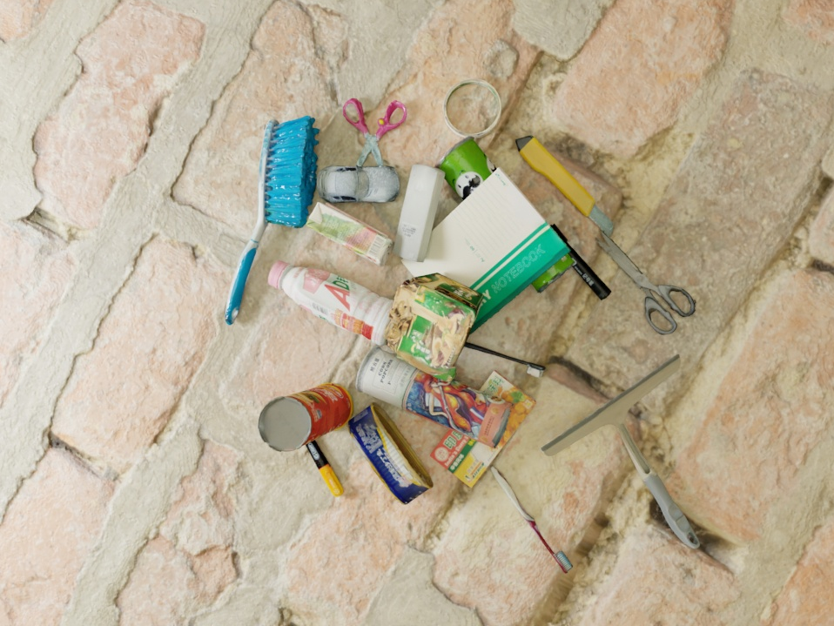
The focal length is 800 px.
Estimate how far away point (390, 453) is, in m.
1.115
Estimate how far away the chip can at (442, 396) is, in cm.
111.9
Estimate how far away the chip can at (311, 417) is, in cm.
107.7
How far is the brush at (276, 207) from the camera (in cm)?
117.0
